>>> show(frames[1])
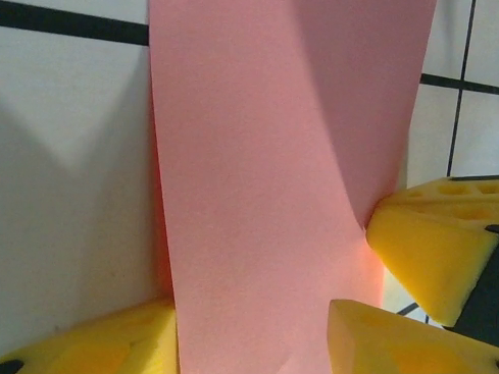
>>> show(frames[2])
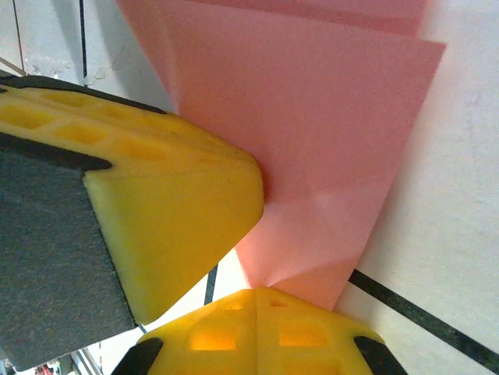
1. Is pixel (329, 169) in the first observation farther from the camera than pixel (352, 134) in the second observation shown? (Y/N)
Y
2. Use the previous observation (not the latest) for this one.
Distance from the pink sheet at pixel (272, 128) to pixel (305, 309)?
0.060 meters
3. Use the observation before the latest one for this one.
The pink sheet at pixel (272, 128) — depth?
0.104 meters
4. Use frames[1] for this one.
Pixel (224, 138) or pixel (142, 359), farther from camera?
pixel (224, 138)
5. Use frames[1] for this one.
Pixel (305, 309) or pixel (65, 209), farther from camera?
pixel (305, 309)
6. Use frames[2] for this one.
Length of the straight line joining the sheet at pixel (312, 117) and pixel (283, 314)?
0.046 meters
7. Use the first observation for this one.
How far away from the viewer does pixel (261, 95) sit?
0.099 meters
